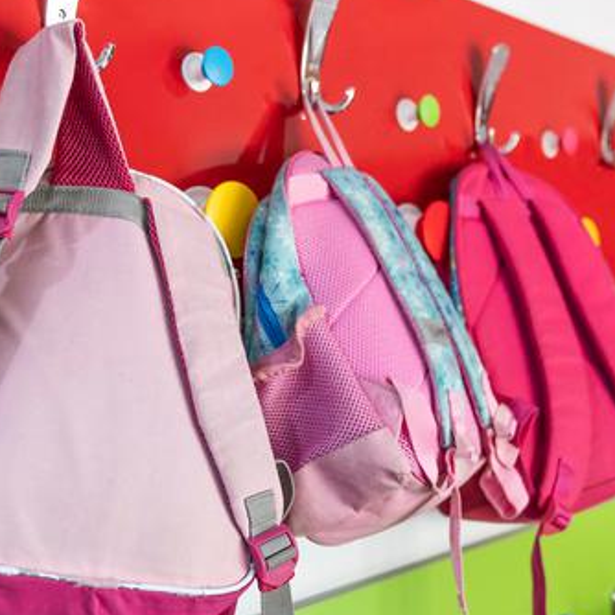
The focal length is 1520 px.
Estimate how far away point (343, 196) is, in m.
1.235
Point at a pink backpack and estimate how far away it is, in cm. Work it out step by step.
Position in the image: (361, 358)
Edges: (310, 107), (461, 601)
Size in pixels = √((461 - 310)² + (601 - 107)²) = 517 px
Physical size ≈ 40.3 cm
Distance from the camera = focal length × physical size / size in pixels = 1520 × 40.3 / 517 = 118.5 cm
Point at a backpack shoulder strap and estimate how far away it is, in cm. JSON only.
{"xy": [614, 337], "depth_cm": 141.2}
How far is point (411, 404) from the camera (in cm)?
117.7
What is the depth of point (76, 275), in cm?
101.0
